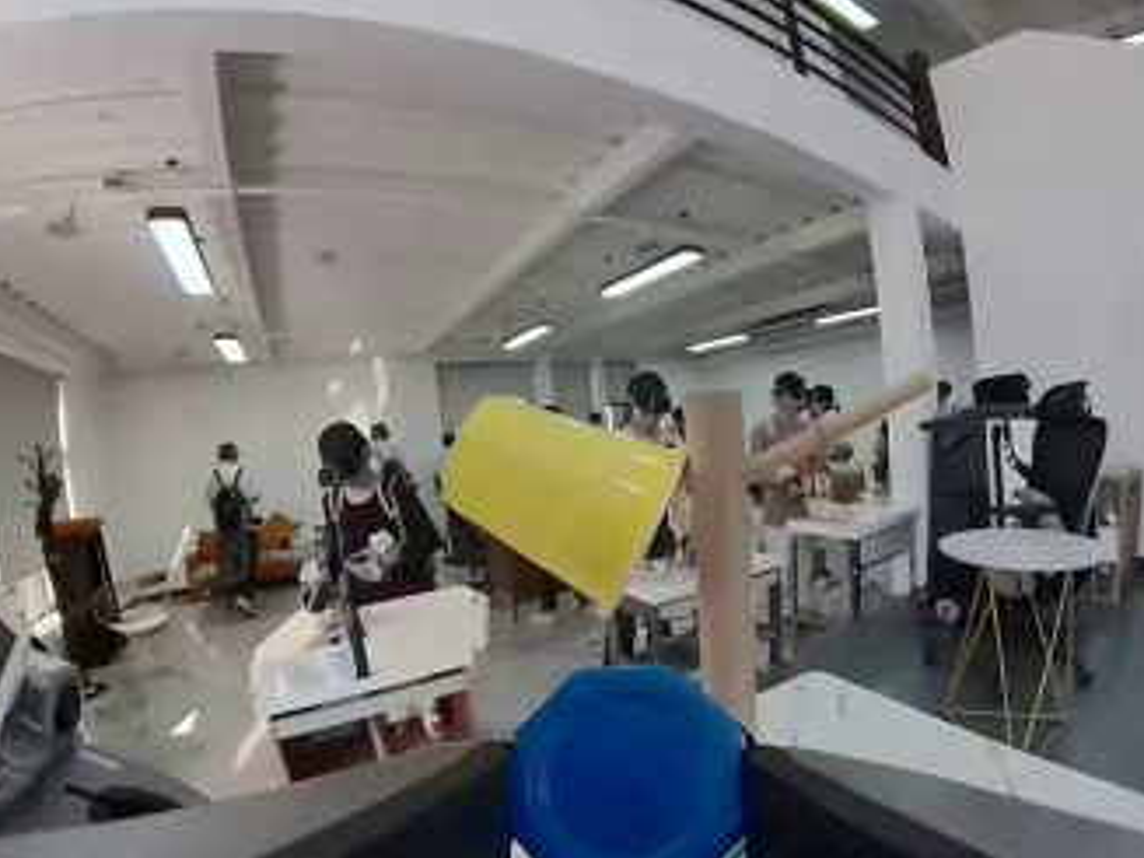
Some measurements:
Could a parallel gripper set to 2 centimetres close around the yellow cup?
no
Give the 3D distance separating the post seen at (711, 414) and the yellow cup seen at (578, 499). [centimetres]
Close to 5.5 centimetres.
